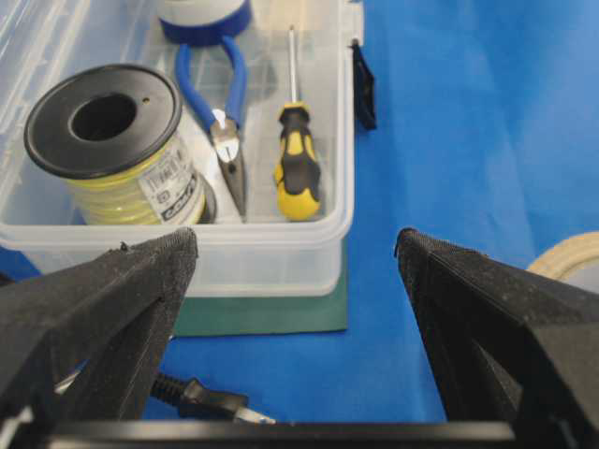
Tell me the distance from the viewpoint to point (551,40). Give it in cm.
44.1 cm
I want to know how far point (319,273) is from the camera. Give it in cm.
31.0 cm
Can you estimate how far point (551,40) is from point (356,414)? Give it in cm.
31.5 cm
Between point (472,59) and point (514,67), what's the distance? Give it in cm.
3.0 cm
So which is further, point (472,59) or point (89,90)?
point (472,59)
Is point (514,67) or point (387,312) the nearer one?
point (387,312)
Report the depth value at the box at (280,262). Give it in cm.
29.7 cm
